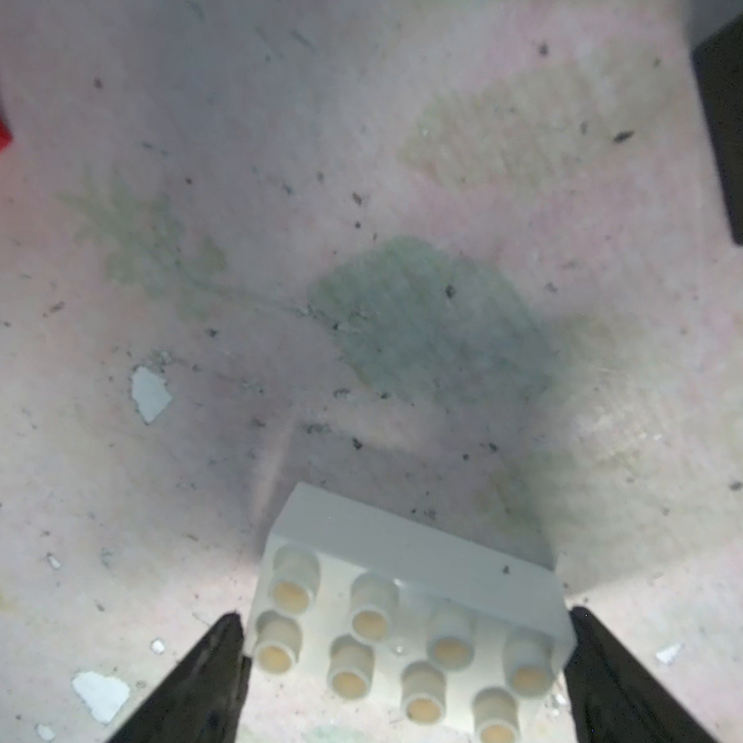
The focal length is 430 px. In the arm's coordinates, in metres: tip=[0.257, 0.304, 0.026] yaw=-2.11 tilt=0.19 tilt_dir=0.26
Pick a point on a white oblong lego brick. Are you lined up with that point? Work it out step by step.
White oblong lego brick: pixel (373, 593)
Going straight down, the gripper lands at: (397, 626)
Error right in the image ≈ -0.003 m
Error up in the image ≈ 0.015 m
Image right, in the arm's axes = (cos(yaw), sin(yaw)) = (cos(-2.11), sin(-2.11)) = (-0.513, -0.858)
Image up, in the arm's axes = (-sin(yaw), cos(yaw)) = (0.858, -0.513)
Move = error right * image right + error up * image up = -0.003 * (-0.513, -0.858) + 0.015 * (0.858, -0.513) = (0.014, -0.005) m
Target = tip + move = (0.257, 0.304) + (0.014, -0.005) = (0.271, 0.299) m
Distance to move = sqrt(0.014^2 + (-0.005)^2) = 0.015 m
Lined up (within 0.02 m)? 0.015 < 0.02, so yes
